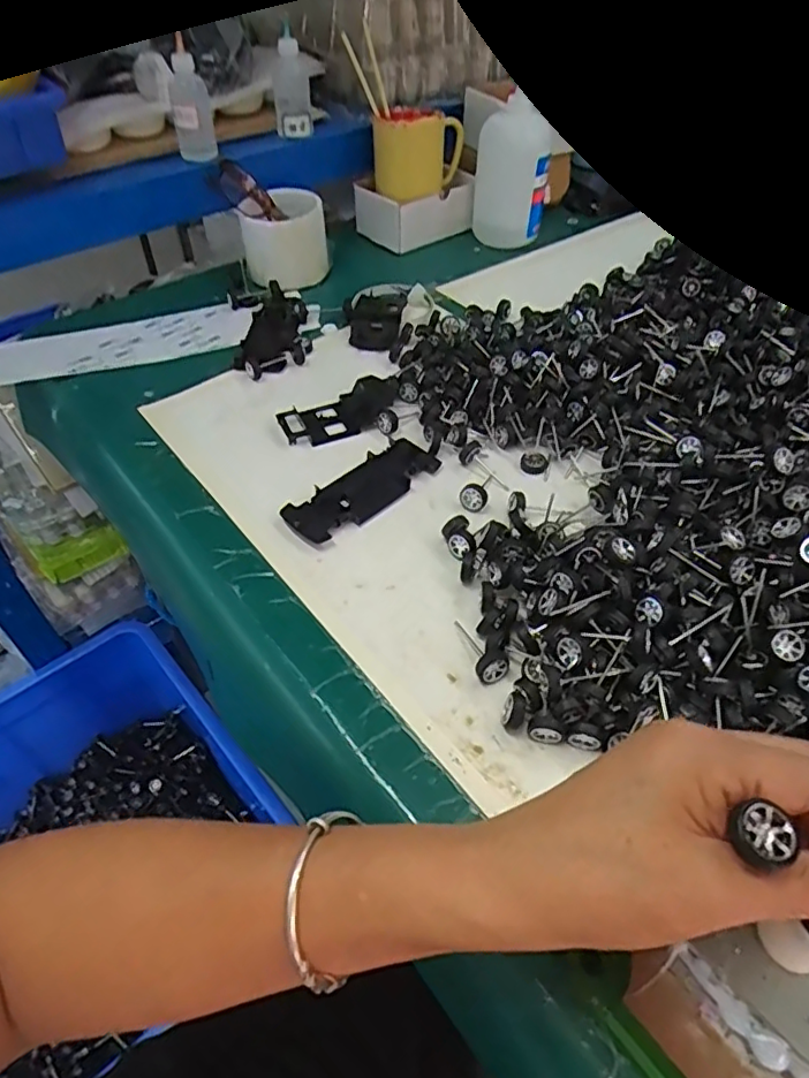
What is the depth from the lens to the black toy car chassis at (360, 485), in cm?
48.4
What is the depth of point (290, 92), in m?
0.67
